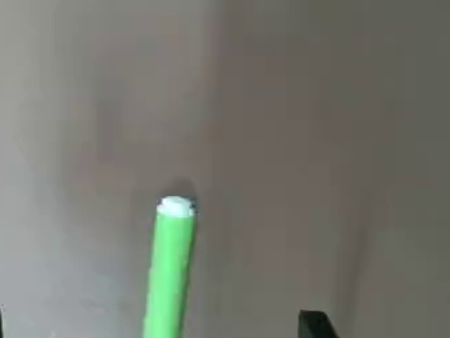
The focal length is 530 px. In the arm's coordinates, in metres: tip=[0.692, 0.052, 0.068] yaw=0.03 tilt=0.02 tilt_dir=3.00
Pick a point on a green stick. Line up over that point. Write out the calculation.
Green stick: pixel (165, 317)
Spot straight below the gripper: (162, 271)
Gap right in the image ~ 0.001 m
Gap up in the image ~ -0.018 m
Image right, in the arm's axes = (cos(yaw), sin(yaw)) = (cos(0.03), sin(0.03)) = (1.000, 0.030)
Image up, in the arm's axes = (-sin(yaw), cos(yaw)) = (-0.030, 1.000)
Move = gap right * image right + gap up * image up = 0.001 * (1.000, 0.030) + (-0.018) * (-0.030, 1.000) = (0.002, -0.018) m
Target = tip + move = (0.692, 0.052) + (0.002, -0.018) = (0.694, 0.034) m
Distance to move = sqrt(0.002**2 + (-0.018)**2) = 0.018 m
Lined up to begin with (within 0.02 m)? 0.018 < 0.02, so yes
